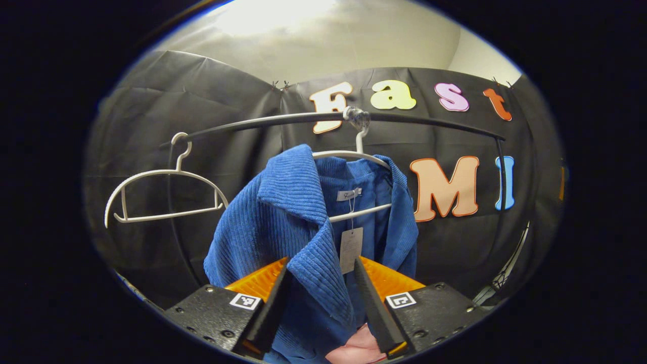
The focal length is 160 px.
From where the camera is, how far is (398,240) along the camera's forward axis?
0.771 ft

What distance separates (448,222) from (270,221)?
664 millimetres

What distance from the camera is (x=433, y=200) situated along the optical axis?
0.51m

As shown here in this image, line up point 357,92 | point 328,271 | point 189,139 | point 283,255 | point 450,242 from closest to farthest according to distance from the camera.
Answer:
point 328,271
point 283,255
point 189,139
point 450,242
point 357,92

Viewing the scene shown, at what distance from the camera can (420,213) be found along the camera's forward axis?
1.763 ft

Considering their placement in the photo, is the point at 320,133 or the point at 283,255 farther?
the point at 320,133

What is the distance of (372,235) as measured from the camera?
248 millimetres

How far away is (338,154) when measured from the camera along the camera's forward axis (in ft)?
0.62

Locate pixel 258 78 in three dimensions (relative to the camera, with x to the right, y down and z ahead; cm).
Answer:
(-40.5, -74.5, 73.1)

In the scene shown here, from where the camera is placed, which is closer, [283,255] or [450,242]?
[283,255]

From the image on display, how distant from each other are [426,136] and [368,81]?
459 millimetres

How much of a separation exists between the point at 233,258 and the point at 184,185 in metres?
0.50

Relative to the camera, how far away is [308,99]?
2.746 ft

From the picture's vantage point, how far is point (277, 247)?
130 mm

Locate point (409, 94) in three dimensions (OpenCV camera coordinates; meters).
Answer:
(0.406, -0.488, 0.573)

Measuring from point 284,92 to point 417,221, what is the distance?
116.9 cm

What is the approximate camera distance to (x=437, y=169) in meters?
0.51

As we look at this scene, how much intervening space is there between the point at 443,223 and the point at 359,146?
561 mm

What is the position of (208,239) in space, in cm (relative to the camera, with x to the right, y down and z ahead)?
(-43.3, 23.4, 45.9)

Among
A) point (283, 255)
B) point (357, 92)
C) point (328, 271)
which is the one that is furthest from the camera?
point (357, 92)

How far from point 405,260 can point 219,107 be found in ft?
2.81

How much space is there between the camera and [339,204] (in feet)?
0.69

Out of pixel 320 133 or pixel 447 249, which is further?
pixel 320 133
